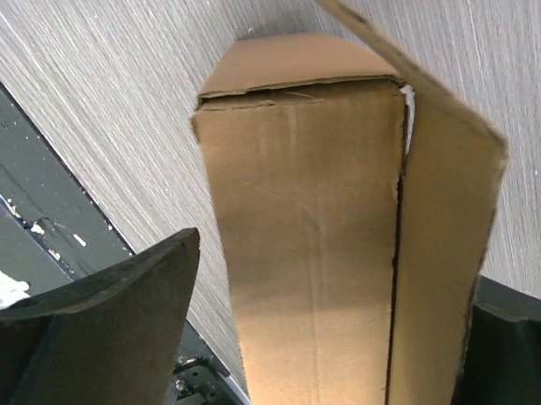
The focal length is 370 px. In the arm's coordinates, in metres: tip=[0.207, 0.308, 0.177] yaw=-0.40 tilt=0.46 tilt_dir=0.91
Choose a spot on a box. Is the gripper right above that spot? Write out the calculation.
Box: at (354, 235)
Spot straight below the gripper: (294, 239)
Gap right in the image ≈ 0.017 m
Gap up in the image ≈ 0.016 m
Image right, in the arm's axes = (cos(yaw), sin(yaw)) = (cos(-0.40), sin(-0.40)) = (0.921, -0.389)
Image up, in the arm's axes = (-sin(yaw), cos(yaw)) = (0.389, 0.921)
Move = gap right × image right + gap up × image up = 0.017 × (0.921, -0.389) + 0.016 × (0.389, 0.921) = (0.022, 0.008) m
Goal = tip + move = (0.207, 0.308) + (0.022, 0.008) = (0.229, 0.316) m
Distance to move = √(0.022² + 0.008²) = 0.023 m
Lined up (within 0.02 m)? 0.023 ≥ 0.02, so no
